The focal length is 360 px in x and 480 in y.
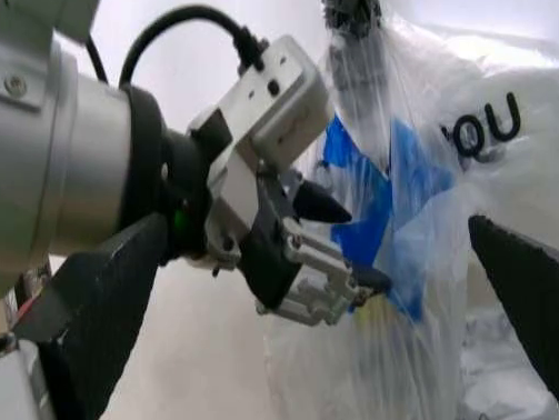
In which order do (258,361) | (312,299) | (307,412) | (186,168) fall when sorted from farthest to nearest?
(258,361), (307,412), (312,299), (186,168)

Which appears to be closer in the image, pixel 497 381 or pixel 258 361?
pixel 497 381

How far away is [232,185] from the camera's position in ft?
0.56

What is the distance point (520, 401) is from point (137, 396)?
2.047 feet

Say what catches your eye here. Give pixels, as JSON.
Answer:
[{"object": "bag", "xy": [503, 217]}]

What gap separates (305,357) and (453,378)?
0.15 m

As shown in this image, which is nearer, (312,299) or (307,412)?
(312,299)

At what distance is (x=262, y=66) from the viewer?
0.609 ft

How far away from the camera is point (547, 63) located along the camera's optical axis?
11.58 inches

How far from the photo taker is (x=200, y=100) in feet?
1.75

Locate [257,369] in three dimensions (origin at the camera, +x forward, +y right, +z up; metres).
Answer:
(0.517, -0.032, -0.172)

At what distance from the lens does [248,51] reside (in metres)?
0.19

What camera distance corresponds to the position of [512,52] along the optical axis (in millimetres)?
312

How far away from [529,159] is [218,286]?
0.40 m

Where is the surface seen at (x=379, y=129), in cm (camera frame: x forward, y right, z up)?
(38.0, 10.4, 6.3)

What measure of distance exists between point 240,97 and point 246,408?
441 millimetres

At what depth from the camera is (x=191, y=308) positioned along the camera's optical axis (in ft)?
1.91

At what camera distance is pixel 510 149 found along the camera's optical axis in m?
0.32
